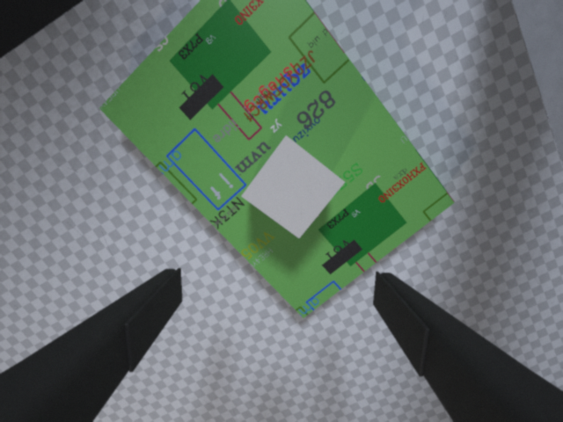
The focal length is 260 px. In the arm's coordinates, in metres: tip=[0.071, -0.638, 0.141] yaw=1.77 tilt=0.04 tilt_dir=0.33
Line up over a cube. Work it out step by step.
Cube: at (292, 187)
Where the gripper would land: (278, 228)
Gap right in the picture ≈ 0.008 m
Gap up in the picture ≈ 0.040 m
Picture right, in the arm's axes = (cos(yaw), sin(yaw)) = (cos(1.77), sin(1.77)) = (-0.198, 0.980)
Picture up, in the arm's axes = (-sin(yaw), cos(yaw)) = (-0.980, -0.198)
Move = gap right * picture right + gap up * picture up = 0.008 * (-0.198, 0.980) + 0.040 * (-0.980, -0.198) = (-0.041, 0.000) m
New position = tip + move = (0.071, -0.638) + (-0.041, 0.000) = (0.030, -0.638) m
Length of the move = sqrt((-0.041)^2 + 0.000^2) = 0.041 m
Lined up already (within 0.02 m)? 0.041 >= 0.02, so no
